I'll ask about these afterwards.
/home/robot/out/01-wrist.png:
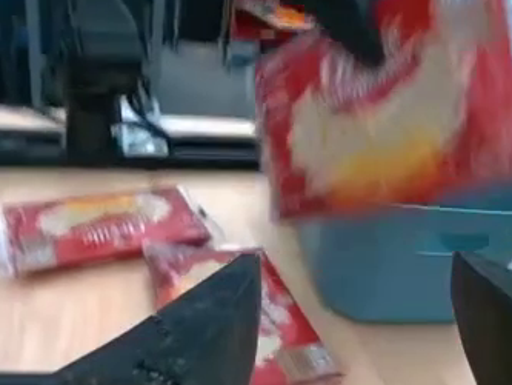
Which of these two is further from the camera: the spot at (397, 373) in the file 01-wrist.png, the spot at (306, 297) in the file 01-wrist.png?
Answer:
spot at (306, 297) in the file 01-wrist.png
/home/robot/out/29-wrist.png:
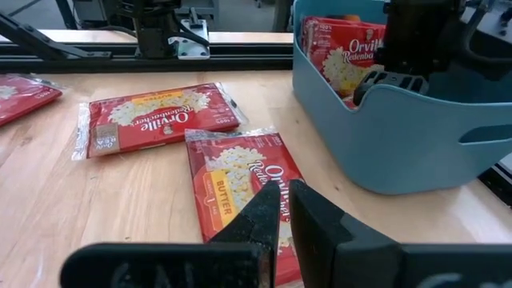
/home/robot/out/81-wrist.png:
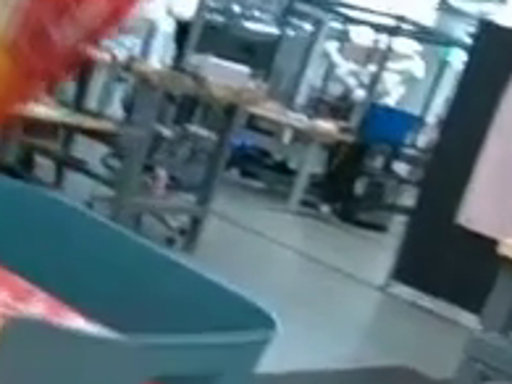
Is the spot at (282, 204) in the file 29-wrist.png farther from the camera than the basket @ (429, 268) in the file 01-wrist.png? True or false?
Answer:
false
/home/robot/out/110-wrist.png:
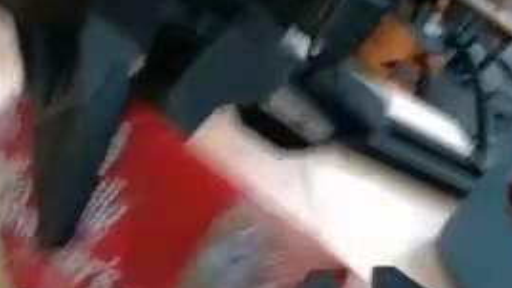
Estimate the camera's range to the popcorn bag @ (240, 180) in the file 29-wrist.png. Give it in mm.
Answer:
232
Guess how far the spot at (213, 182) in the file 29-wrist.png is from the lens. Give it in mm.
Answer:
229
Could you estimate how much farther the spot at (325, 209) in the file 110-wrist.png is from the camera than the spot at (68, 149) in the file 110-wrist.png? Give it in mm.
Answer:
285
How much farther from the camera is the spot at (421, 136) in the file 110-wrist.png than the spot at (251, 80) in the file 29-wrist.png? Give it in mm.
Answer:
192
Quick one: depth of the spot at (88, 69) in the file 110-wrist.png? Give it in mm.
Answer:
154
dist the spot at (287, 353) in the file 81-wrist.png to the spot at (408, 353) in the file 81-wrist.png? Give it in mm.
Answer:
858
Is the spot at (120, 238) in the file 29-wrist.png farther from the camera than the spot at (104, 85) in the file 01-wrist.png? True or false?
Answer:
false
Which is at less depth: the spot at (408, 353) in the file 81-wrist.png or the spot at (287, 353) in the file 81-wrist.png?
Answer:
spot at (287, 353) in the file 81-wrist.png
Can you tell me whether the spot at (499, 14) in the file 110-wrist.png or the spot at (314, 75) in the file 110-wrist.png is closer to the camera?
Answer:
spot at (314, 75) in the file 110-wrist.png
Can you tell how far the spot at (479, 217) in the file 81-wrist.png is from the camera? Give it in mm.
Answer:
5214
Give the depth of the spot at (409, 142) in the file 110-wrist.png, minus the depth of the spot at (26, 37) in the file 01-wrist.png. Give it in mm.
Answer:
-1864
